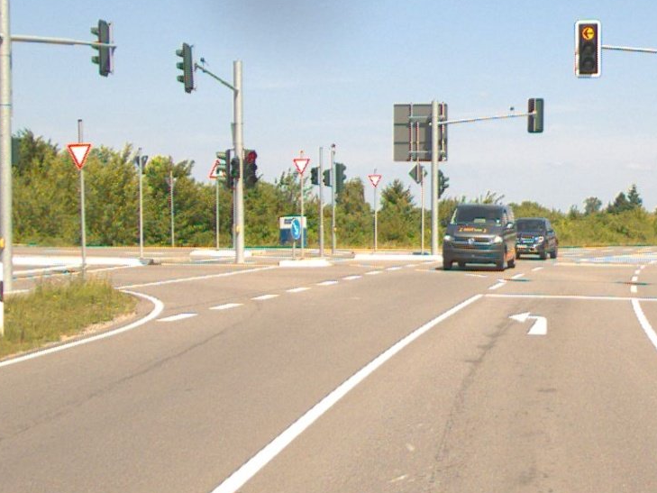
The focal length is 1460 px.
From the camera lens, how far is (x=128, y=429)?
11.0 m

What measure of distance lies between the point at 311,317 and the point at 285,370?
313 inches

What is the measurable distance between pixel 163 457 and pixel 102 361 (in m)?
6.67

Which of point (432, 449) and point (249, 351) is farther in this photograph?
point (249, 351)

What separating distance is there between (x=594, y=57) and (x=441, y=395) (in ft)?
77.2

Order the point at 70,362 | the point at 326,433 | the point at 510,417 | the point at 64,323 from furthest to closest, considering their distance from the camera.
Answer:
the point at 64,323 → the point at 70,362 → the point at 510,417 → the point at 326,433

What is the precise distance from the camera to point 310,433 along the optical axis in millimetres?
10762

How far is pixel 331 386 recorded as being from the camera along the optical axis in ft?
45.1

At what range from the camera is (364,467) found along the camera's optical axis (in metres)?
9.30

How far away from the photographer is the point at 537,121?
58520mm

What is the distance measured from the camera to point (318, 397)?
12.9 m

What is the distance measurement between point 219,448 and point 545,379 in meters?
4.99

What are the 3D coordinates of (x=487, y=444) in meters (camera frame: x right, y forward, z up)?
(1.09, 10.04, -1.31)

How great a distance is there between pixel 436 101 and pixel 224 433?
161 ft

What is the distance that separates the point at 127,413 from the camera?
39.3 ft

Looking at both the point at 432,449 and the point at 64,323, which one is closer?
the point at 432,449

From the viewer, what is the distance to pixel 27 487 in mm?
8770

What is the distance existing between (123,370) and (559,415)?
17.9 ft

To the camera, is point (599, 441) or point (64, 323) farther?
point (64, 323)

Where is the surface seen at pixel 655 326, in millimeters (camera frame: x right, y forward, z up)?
(4908, 21526, -1159)

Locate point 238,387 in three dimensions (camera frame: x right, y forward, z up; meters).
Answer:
(-0.82, 13.75, -1.24)

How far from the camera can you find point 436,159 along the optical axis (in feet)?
194

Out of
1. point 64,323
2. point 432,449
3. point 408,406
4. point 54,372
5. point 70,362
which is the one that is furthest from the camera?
point 64,323
